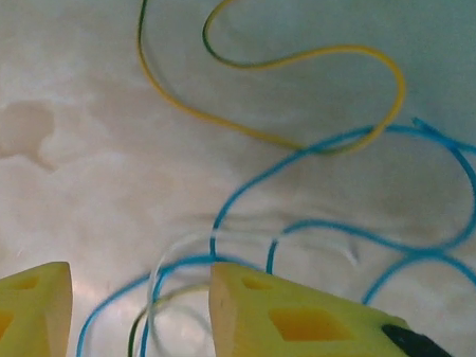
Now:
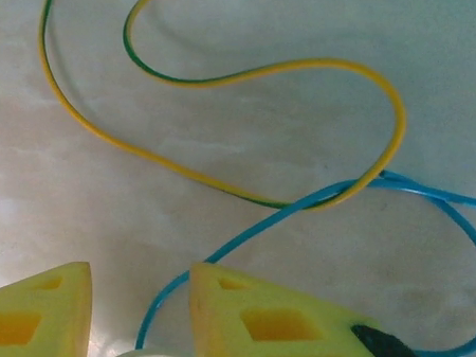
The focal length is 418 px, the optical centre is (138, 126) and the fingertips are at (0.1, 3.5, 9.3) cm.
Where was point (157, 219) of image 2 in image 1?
[226, 167]
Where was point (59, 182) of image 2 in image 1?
[154, 142]
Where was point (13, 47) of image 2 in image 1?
[122, 46]
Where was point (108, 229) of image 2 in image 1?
[190, 175]
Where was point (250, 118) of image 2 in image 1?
[294, 90]
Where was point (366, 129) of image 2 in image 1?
[377, 97]
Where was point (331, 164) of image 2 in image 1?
[351, 120]
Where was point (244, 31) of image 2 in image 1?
[293, 31]
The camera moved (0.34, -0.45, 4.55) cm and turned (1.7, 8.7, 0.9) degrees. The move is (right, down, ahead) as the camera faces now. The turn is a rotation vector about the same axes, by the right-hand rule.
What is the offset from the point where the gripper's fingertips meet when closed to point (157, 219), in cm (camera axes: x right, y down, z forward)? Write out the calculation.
In image 1: (226, 167)
Lens distortion: small
Without the rotation = (226, 167) rotated by (-1.7, -8.7, -0.9) degrees = (162, 178)
Shift in y = 178 − 219 = -41 px
Pixels from centre = 178 − 126 = 52 px
Depth = (focal length × move down − pixels from centre × move ahead) ÷ shift = (418 × (-0.45) − 52 × 4.55) ÷ (-41) = (-188.1 − 236.6) ÷ (-41) = -424.7 ÷ (-41) = 10.4 cm
Right of the camera = (x − centre x) × depth ÷ focal length = (157 − 138) × 10.4 ÷ 418 = 0.5 cm
Down from the camera = (y − centre y) × depth ÷ focal length = (219 − 126) × 10.4 ÷ 418 = 2.3 cm
Offset = (right, down, depth) − fingertips = (0.5, 2.3, 10.4) − (0.1, 3.5, 9.3) = (0.4, -1.2, 1.1) cm
Between the fingers? maybe
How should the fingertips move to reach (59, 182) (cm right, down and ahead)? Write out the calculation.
In image 1: (154, 142)
Lens distortion: small
Without the rotation = (154, 142) rotated by (-1.7, -8.7, -0.9) degrees = (91, 155)
Shift in x = 91 − 59 = 32 px
Pixels from centre = 91 − 138 = -47 px
Depth = (focal length × move right − pixels from centre × move ahead) ÷ shift = (418 × 0.34 − (-47) × 4.55) ÷ 32 = (142.12 − (-213.85)) ÷ 32 = 355.97 ÷ 32 = 11.1 cm
Right of the camera = (x − centre x) × depth ÷ focal length = (59 − 138) × 11.1 ÷ 418 = -2.1 cm
Down from the camera = (y − centre y) × depth ÷ focal length = (182 − 126) × 11.1 ÷ 418 = 1.5 cm
Offset = (right, down, depth) − fingertips = (-2.1, 1.5, 11.1) − (0.1, 3.5, 9.3) = (-2.2, -2.0, 1.8) cm
Between the fingers? no
